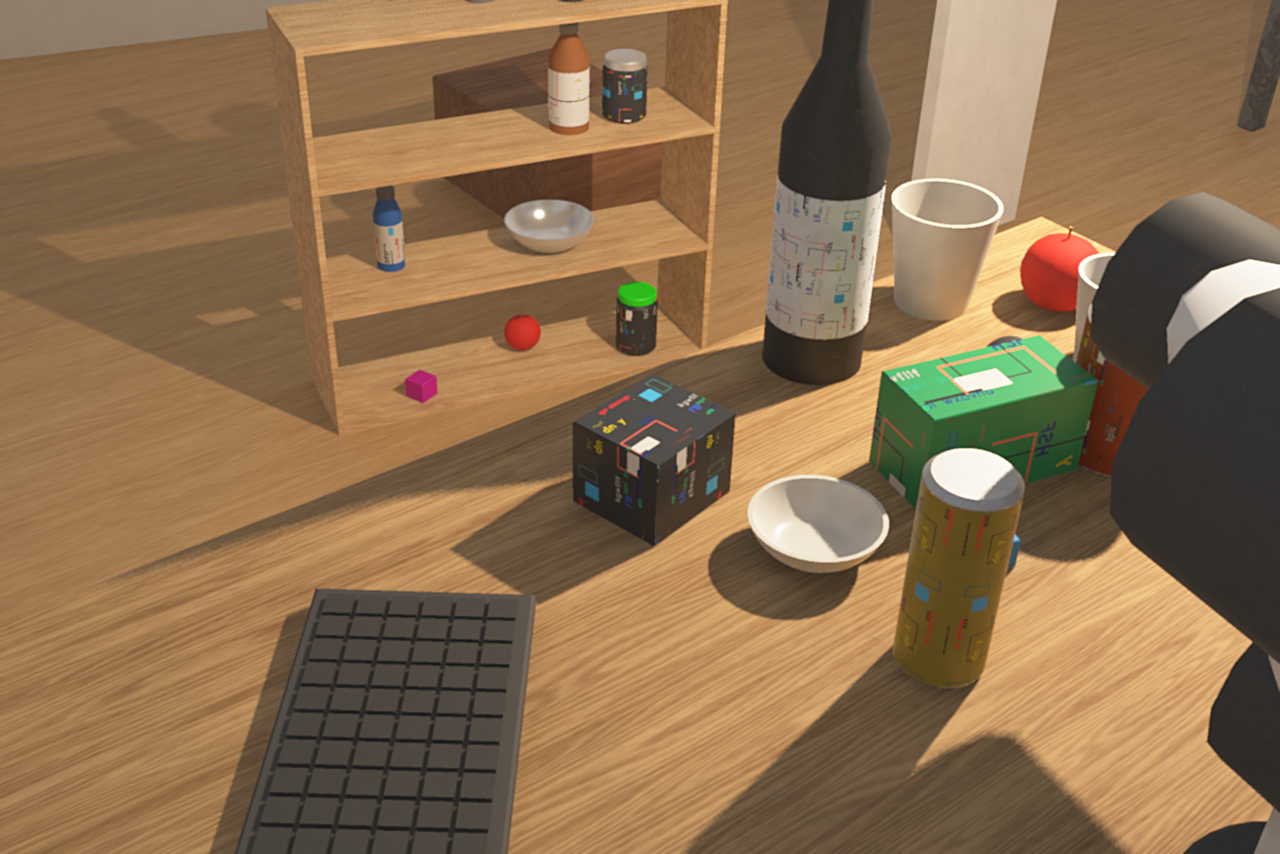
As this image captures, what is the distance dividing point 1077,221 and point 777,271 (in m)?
2.21

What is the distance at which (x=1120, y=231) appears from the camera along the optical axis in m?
3.02

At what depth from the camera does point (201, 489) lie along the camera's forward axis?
7.257 ft

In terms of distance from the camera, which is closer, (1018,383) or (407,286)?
(1018,383)

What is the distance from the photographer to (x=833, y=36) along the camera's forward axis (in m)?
0.94

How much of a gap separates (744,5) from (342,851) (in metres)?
3.78

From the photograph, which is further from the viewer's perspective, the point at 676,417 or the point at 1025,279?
the point at 1025,279

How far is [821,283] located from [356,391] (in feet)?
5.04

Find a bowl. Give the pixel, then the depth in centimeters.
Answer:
(817, 522), 92.5 centimeters

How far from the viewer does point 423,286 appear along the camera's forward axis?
7.548ft

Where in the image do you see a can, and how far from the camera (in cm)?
[956, 566], 75.6 cm

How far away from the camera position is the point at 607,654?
0.83m

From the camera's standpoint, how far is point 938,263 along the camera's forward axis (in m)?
1.11

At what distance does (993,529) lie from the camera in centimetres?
74.2

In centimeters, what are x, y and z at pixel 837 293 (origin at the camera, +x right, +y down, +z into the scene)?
(14.1, -9.5, 102.4)

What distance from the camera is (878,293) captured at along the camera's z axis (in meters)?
1.19

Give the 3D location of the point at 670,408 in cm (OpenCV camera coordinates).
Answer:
(2.0, -1.2, 92.2)

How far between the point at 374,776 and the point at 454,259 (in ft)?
5.65

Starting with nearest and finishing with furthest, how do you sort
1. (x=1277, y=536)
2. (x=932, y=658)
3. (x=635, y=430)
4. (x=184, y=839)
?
1. (x=1277, y=536)
2. (x=184, y=839)
3. (x=932, y=658)
4. (x=635, y=430)
